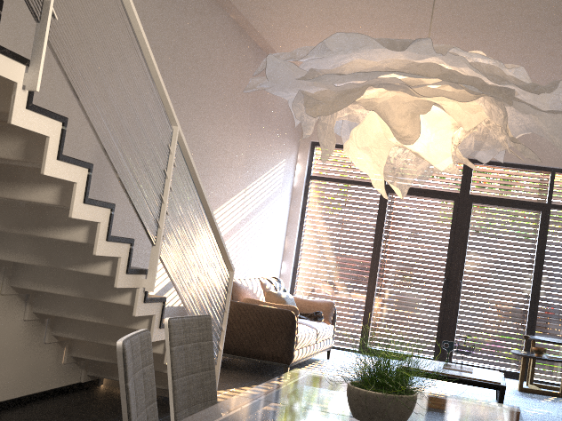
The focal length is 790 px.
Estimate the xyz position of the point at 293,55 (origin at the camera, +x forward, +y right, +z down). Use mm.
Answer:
(2491, 42, -490)

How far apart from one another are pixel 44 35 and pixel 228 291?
312 centimetres

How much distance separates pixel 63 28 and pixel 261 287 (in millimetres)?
5922

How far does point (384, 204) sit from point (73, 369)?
616 cm

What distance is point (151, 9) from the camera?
20.8 feet

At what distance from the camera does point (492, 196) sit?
35.4 ft

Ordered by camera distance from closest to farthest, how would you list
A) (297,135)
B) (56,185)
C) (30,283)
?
(56,185)
(30,283)
(297,135)

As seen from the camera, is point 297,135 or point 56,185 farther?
point 297,135

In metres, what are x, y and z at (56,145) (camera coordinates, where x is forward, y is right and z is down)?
(3.61, -1.01, -0.29)

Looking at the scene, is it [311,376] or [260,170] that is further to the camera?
[260,170]

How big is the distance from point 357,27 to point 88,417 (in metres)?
4.23

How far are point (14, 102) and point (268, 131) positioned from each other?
6662 mm

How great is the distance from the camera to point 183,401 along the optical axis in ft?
10.1

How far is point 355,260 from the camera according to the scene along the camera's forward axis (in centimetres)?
1121

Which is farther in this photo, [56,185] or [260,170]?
[260,170]

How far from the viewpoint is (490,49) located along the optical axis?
24.2ft

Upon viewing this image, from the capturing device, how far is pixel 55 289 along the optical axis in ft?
15.9

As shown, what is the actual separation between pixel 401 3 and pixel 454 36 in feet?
2.98

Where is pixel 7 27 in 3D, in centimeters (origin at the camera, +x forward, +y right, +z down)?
(462, -157, -106)

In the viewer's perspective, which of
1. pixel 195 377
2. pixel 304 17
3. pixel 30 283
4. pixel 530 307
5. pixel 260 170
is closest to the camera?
pixel 195 377

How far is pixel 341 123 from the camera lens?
3072 millimetres

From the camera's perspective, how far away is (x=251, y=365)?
332 inches

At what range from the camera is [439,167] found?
8.31 ft
